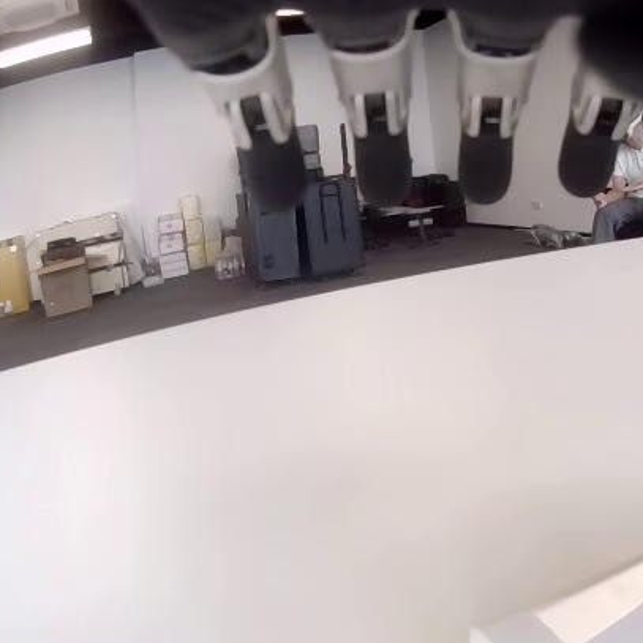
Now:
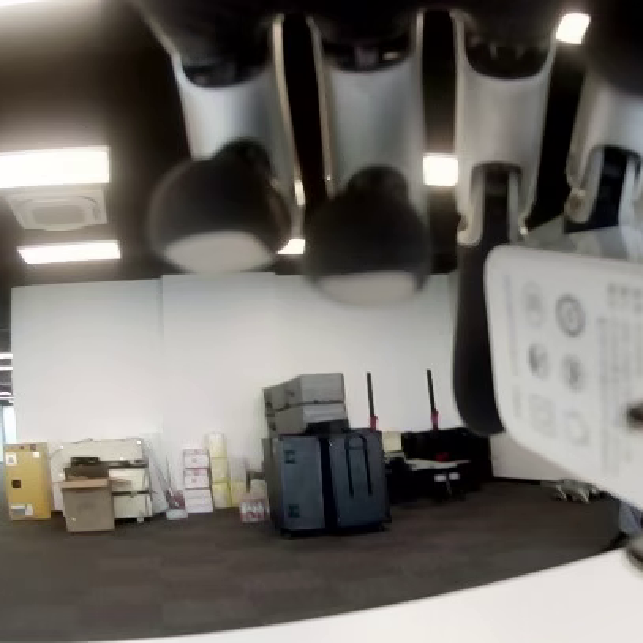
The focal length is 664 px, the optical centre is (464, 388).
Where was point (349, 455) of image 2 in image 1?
[323, 202]
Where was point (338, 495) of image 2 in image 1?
[313, 242]
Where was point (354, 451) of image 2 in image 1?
[328, 198]
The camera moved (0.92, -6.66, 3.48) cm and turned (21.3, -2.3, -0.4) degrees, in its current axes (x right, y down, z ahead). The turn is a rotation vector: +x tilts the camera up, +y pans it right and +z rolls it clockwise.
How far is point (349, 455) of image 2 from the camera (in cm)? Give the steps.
Match in image 1: (323, 202)
Lens distortion: too large to triangulate
Estimated depth ≈ 451.4 cm
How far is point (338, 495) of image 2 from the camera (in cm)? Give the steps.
Match in image 1: (313, 242)
Lens distortion: too large to triangulate
Estimated depth ≈ 445.0 cm
